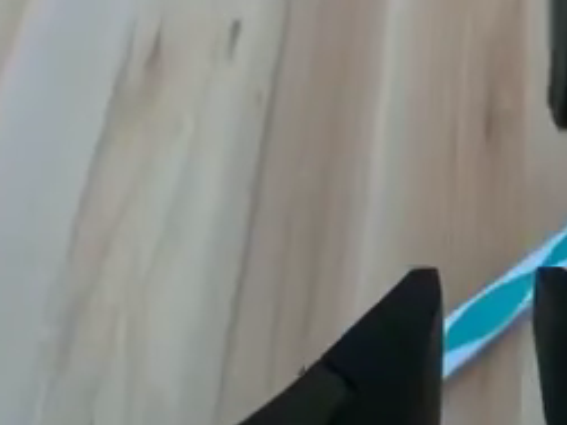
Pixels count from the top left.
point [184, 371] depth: 20.2cm
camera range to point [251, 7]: 24.8cm
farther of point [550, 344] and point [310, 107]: point [310, 107]
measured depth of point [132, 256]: 22.2cm
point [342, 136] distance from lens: 21.7cm
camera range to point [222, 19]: 24.9cm
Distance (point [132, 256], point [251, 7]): 9.1cm
